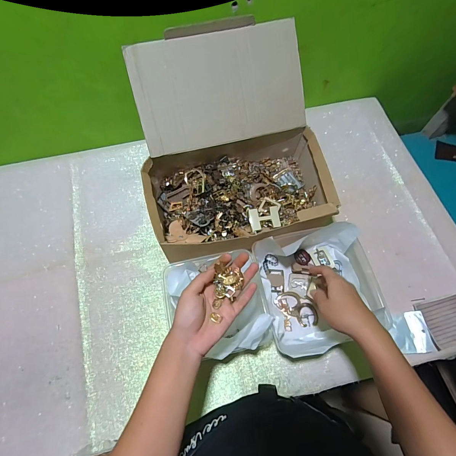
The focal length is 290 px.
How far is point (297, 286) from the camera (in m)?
0.471
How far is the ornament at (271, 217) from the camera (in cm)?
54.1
